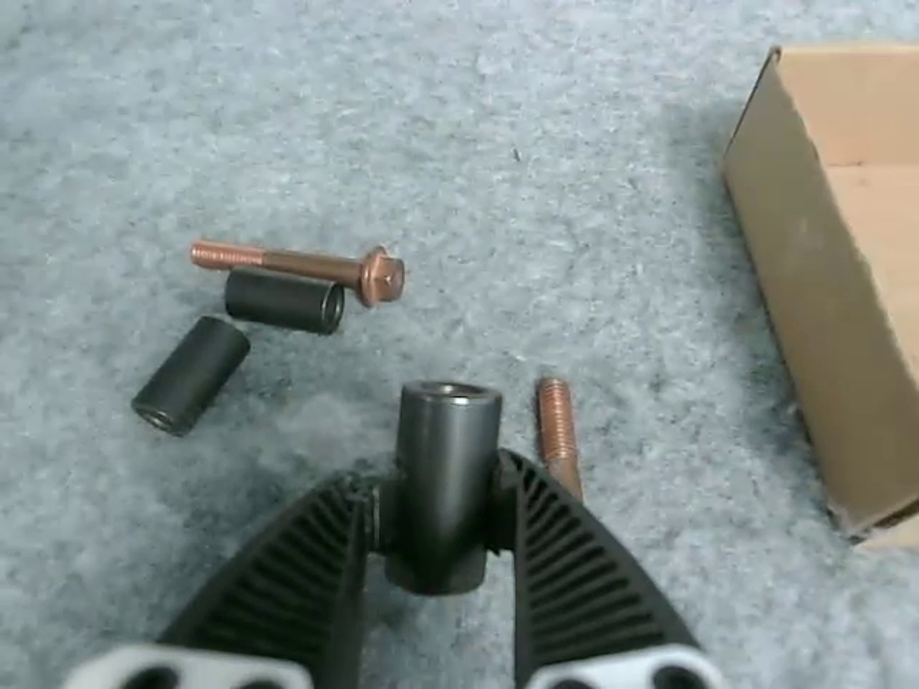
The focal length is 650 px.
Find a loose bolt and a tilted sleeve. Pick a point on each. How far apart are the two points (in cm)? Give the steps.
Loose bolt: at (559, 432), depth: about 18.7 cm
Tilted sleeve: at (191, 373), depth: about 18.9 cm
Gap in the image plane: about 10.8 cm
Depth gap = 18.9 - 18.7 = 0.2 cm
Straight-line distance = sqrt(gap in the image plane^2 + depth gap^2) = sqrt(10.8^2 + 0.2^2) = 10.8 cm
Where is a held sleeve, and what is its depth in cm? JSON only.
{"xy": [448, 428], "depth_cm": 11.9}
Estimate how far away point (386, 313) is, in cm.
21.5
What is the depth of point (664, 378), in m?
0.20
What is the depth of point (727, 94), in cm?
28.1
